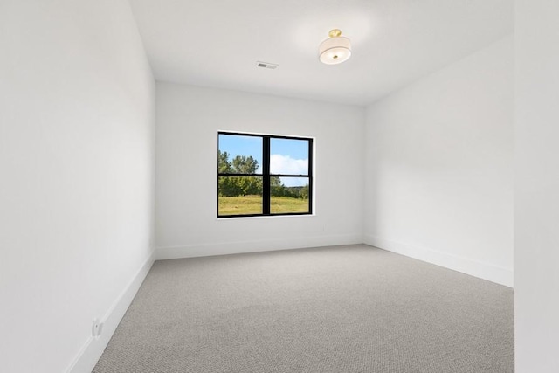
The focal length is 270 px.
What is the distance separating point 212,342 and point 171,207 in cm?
272

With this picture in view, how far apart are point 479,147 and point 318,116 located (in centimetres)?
260

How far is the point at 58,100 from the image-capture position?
1.20m

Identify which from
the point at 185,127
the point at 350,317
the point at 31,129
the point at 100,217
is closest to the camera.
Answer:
the point at 31,129

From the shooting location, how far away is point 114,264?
6.74 feet

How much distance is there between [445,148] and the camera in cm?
372

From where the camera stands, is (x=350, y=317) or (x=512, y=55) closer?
(x=350, y=317)

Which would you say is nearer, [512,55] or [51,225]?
[51,225]

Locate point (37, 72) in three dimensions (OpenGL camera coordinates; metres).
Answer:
(-0.95, 0.45, -1.05)

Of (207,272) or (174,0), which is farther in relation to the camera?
(207,272)

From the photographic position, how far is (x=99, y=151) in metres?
1.70

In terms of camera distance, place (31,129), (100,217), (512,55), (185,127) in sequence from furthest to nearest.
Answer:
1. (185,127)
2. (512,55)
3. (100,217)
4. (31,129)

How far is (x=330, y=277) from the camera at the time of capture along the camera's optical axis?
3.26 meters

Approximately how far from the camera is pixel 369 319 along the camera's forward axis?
219cm

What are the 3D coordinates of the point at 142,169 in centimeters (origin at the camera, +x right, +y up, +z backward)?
(-159, 19, -311)

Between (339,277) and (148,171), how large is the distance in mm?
2762

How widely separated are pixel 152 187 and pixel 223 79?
1909 mm

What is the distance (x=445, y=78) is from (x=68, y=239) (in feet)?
14.5

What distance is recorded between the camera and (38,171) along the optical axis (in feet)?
3.48

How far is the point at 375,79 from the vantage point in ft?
13.4

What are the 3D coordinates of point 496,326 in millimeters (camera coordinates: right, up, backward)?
(1680, -1082, -2074)

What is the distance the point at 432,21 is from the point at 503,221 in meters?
2.30

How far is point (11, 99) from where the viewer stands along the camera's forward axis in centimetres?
90
